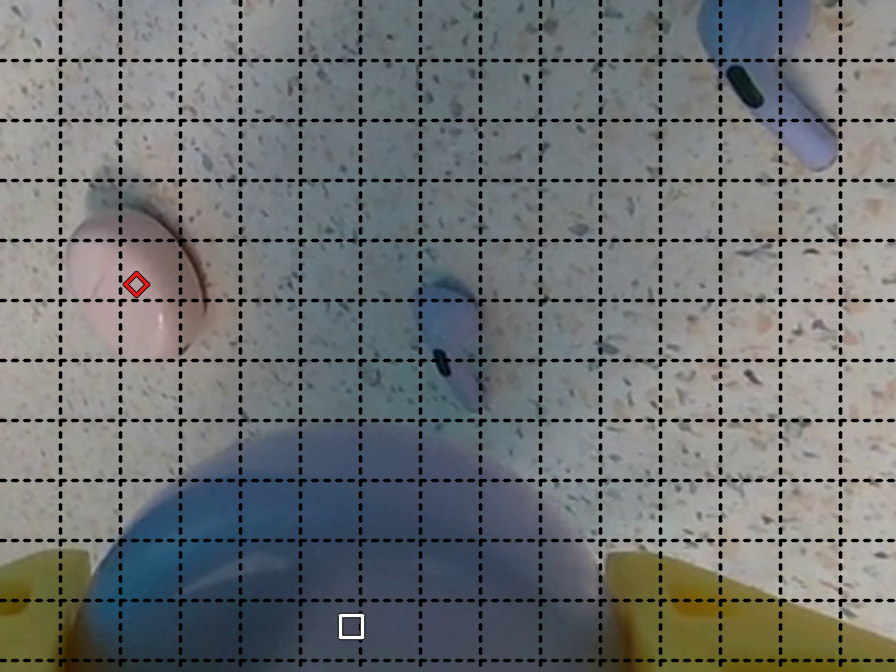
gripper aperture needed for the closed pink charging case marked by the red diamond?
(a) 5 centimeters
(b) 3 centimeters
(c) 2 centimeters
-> a
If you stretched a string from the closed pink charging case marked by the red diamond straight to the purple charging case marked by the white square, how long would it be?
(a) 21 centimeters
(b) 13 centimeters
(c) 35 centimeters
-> a
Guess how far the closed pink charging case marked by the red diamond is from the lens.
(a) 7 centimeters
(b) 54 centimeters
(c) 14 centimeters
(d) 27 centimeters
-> d
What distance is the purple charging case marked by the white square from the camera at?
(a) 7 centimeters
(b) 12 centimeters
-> a
